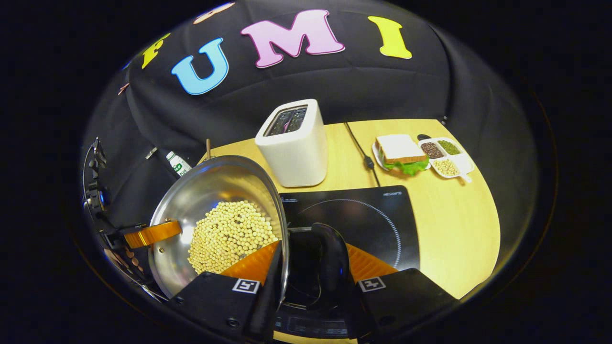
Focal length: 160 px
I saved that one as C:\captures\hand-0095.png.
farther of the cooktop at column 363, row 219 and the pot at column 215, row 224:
the cooktop
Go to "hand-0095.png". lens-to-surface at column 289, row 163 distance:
32 centimeters
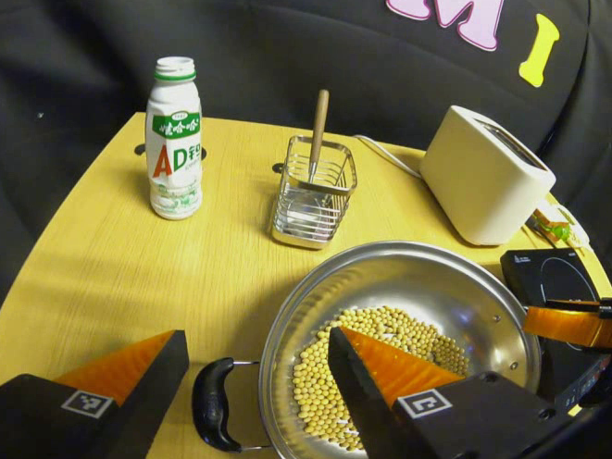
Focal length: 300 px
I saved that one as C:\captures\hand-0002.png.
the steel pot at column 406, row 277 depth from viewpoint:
29 centimeters
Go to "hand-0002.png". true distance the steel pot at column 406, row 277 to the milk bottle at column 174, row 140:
28 centimeters
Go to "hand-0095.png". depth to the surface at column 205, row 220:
21 centimeters
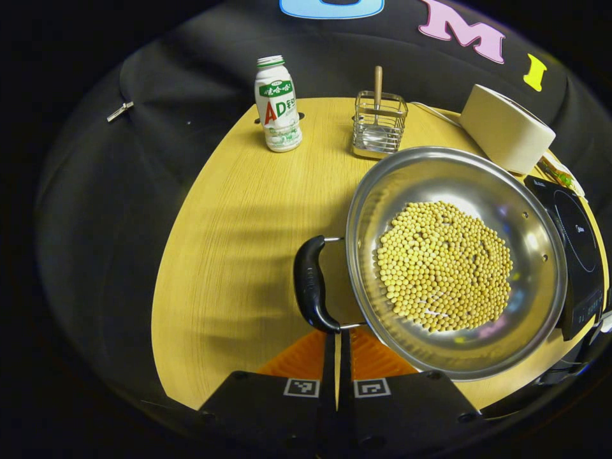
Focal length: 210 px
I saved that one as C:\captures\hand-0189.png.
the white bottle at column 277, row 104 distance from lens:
24 centimeters
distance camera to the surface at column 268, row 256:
22 centimeters
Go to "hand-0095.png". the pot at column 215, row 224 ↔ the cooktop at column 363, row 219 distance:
24 centimeters
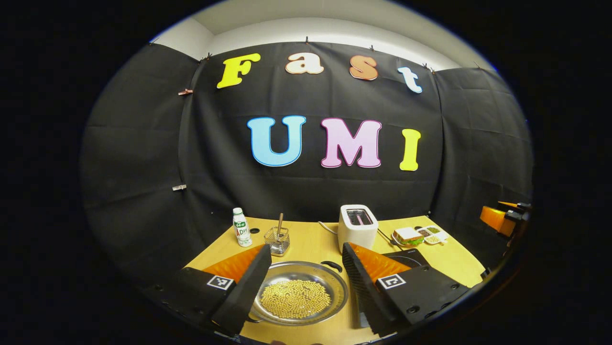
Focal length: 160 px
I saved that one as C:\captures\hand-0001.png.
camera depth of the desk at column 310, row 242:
61 centimeters
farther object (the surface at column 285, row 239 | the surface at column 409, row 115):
the surface at column 409, row 115
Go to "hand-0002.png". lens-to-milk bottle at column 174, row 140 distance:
24 centimeters
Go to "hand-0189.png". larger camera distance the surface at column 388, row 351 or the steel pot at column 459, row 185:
the steel pot at column 459, row 185
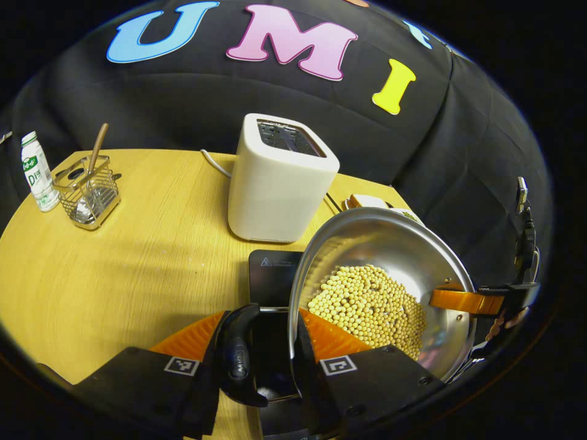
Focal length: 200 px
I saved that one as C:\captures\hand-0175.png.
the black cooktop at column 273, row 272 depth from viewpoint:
22 centimeters
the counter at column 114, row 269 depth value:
17 centimeters
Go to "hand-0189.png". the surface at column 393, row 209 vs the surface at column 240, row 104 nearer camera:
the surface at column 393, row 209
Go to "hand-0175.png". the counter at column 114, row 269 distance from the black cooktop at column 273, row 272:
22 centimeters
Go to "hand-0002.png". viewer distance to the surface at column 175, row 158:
26 centimeters
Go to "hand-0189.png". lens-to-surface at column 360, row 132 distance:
27 centimeters
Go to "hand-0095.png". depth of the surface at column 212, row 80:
47 centimeters
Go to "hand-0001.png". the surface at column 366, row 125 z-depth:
81 centimeters
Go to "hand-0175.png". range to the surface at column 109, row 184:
21 centimeters
